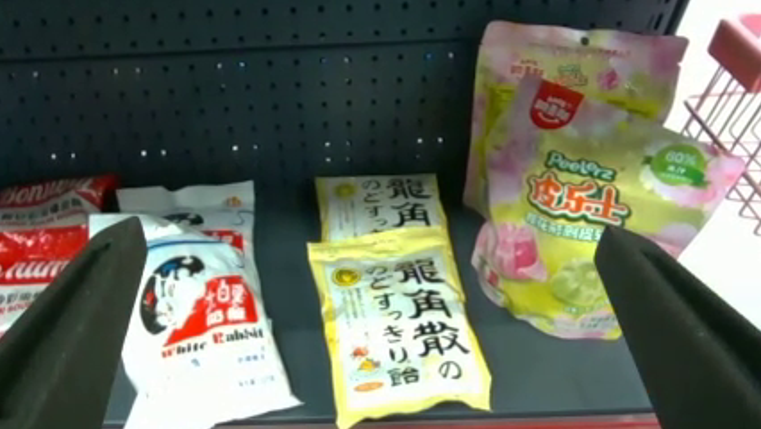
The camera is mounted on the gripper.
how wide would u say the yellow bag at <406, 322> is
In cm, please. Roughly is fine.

Around 10 cm, I'd say.

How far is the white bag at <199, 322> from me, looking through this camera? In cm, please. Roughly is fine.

Approximately 41 cm.

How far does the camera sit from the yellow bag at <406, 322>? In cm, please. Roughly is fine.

43 cm, roughly.

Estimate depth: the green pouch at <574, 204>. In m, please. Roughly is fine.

Depth: 0.39 m.

